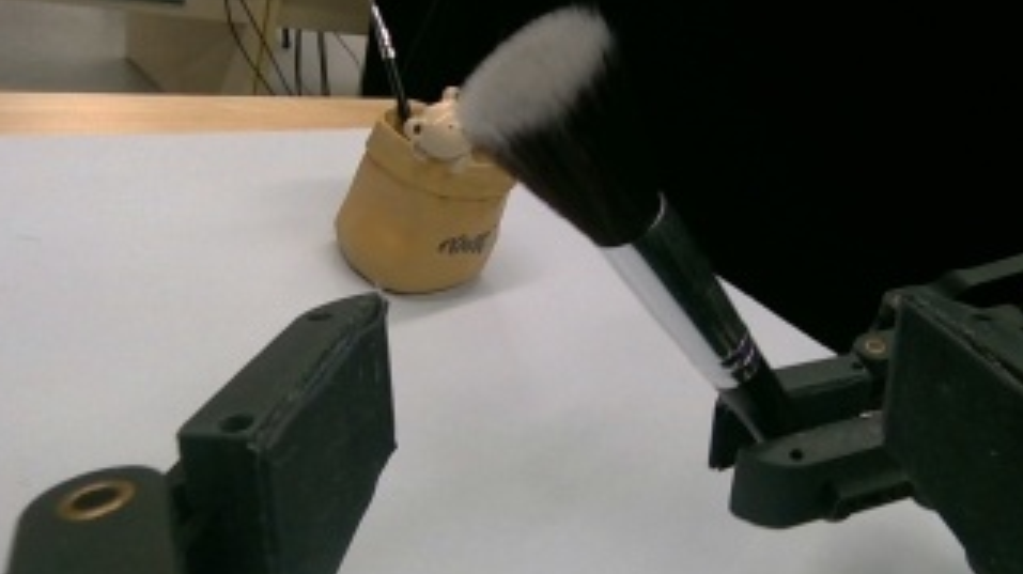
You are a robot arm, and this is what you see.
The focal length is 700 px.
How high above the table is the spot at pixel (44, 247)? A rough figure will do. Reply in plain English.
Measured up from the table, the spot at pixel (44, 247) is at 0 mm.

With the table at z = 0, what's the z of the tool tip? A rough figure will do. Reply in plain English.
The tool tip's height over the table is 145 mm.

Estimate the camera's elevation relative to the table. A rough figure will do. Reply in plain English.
The lens's height over the table is 202 mm.

